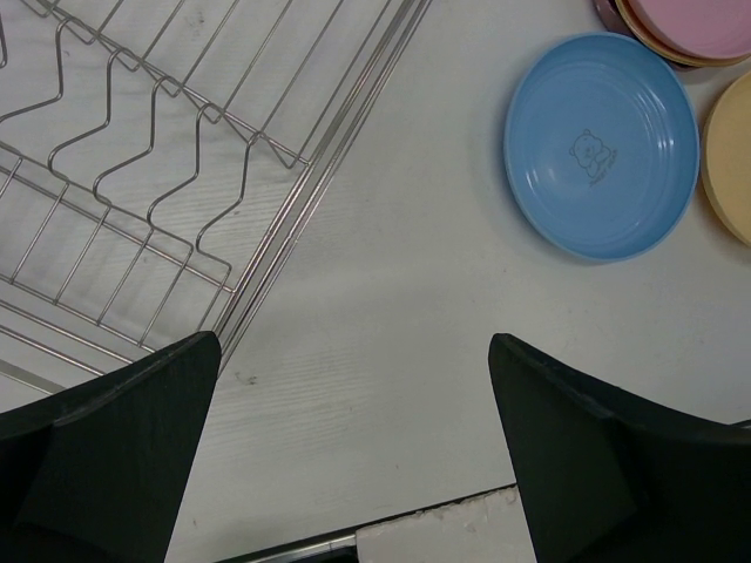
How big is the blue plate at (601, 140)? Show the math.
Physical size ≈ 18.8 cm
Edge pixels: (565, 249), (639, 45)
Size in the image = √((639 − 565)² + (249 − 45)²) = 217 px
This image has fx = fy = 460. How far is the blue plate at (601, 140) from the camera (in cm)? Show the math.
Distance from the camera = focal length × physical size / size in the image = 460 × 18.8 / 217 = 39.9 cm
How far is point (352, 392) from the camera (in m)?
0.372
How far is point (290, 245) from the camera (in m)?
0.356
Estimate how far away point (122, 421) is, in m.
0.093
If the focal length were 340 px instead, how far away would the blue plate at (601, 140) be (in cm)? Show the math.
Distance from the camera = focal length × physical size / size in the image = 340 × 18.8 / 217 = 29.5 cm
